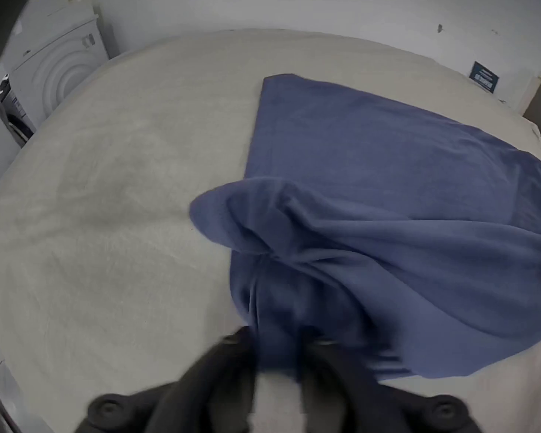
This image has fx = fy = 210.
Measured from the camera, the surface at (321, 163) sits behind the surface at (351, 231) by 3.9 cm.
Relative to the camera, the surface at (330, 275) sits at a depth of 12.0 cm.
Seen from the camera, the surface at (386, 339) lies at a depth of 10.4 cm.
